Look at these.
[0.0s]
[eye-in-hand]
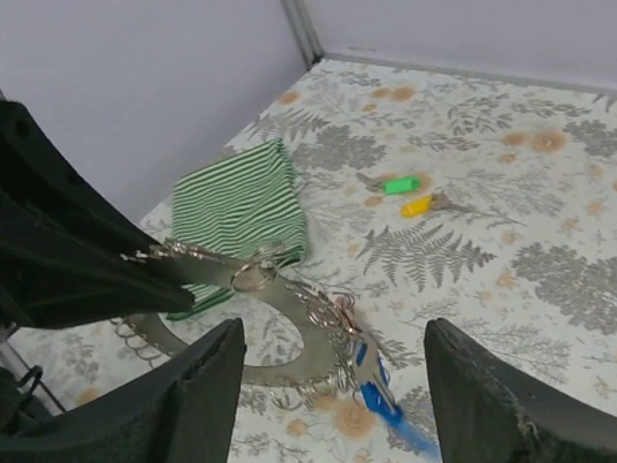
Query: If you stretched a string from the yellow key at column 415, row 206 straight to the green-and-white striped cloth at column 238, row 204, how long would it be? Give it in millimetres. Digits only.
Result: 256
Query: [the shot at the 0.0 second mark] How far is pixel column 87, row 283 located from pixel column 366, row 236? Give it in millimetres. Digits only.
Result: 418
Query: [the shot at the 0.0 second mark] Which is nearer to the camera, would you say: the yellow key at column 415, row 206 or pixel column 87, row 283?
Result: pixel column 87, row 283
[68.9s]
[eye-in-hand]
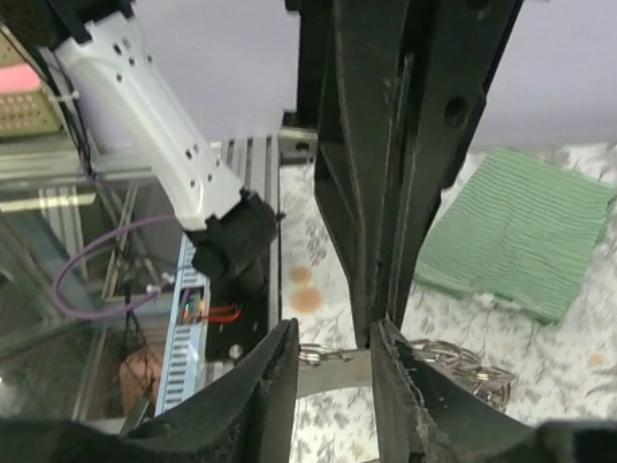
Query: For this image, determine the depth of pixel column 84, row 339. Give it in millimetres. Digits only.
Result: 621
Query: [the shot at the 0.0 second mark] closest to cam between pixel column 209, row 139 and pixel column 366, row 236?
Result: pixel column 366, row 236
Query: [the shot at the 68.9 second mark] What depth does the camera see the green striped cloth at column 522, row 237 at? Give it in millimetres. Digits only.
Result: 661
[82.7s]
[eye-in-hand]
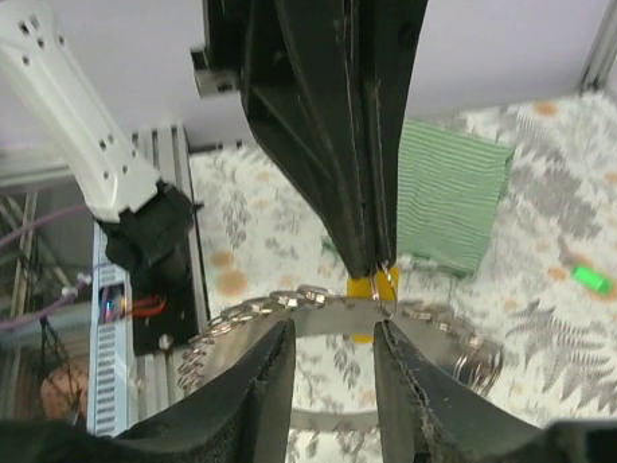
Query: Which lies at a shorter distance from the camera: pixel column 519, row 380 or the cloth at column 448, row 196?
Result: pixel column 519, row 380
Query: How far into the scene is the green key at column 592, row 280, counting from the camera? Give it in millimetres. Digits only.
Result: 619
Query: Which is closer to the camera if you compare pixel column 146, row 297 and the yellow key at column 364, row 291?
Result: yellow key at column 364, row 291
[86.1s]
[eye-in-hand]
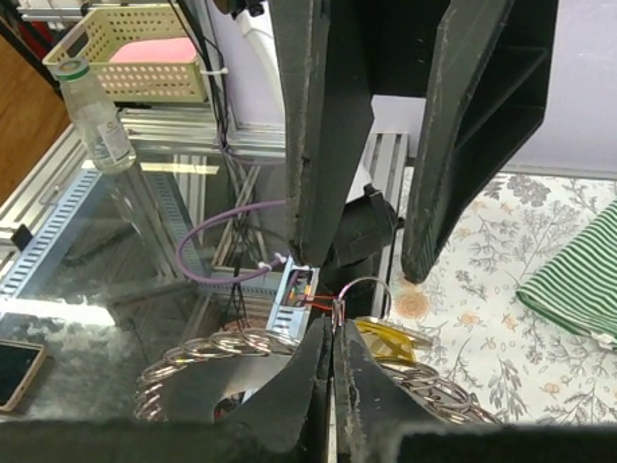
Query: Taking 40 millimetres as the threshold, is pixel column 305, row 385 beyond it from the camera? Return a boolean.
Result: true
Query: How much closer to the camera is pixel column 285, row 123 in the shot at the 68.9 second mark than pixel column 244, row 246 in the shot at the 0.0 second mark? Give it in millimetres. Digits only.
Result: 450
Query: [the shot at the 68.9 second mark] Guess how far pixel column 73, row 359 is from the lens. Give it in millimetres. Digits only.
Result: 604
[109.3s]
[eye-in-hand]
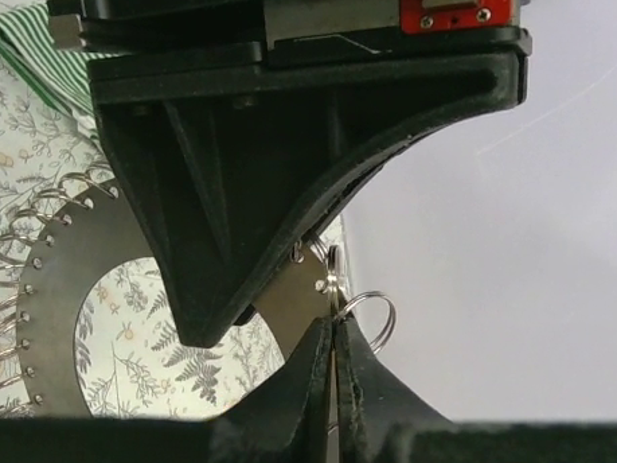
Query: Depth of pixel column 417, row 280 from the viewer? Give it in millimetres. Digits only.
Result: 787
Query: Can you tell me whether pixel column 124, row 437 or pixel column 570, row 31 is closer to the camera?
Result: pixel column 124, row 437
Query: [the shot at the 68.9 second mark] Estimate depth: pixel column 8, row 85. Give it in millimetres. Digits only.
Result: 899
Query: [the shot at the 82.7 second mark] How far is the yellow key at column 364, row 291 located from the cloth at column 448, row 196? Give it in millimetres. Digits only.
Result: 538
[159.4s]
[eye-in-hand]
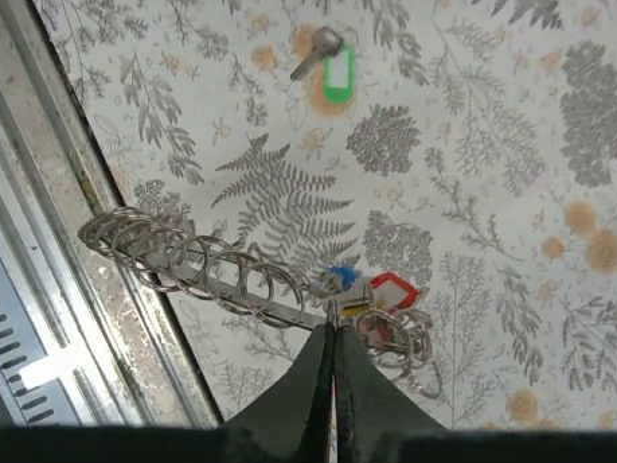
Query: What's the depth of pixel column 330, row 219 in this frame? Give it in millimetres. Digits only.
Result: 426
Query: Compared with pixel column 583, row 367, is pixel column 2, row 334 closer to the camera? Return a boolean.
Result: true
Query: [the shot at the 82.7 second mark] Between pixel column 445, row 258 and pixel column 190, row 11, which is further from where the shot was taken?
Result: pixel column 190, row 11
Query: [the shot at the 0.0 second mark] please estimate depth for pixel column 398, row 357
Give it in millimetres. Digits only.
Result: 502
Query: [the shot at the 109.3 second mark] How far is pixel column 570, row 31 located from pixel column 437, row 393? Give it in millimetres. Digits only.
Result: 557
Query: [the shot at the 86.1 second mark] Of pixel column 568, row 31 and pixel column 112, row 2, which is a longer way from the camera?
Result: pixel column 112, row 2
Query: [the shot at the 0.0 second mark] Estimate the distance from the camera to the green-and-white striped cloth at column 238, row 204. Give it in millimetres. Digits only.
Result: 751
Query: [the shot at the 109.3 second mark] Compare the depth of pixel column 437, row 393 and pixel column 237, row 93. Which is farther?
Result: pixel column 437, row 393
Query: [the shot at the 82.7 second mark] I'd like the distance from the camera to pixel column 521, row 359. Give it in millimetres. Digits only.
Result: 555
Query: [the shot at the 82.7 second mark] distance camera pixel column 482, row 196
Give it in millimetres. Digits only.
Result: 698
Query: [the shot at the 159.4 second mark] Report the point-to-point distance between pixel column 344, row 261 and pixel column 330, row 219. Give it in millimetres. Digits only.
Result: 36
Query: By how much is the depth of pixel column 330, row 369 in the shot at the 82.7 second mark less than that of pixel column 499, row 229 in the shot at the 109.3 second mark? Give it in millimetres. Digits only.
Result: 178
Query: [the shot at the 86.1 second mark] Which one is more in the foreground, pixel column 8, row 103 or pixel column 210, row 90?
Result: pixel column 210, row 90
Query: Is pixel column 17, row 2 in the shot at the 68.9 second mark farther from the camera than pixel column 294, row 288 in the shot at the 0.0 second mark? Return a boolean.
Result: true
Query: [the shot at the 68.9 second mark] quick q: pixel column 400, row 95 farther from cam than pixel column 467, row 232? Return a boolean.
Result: false
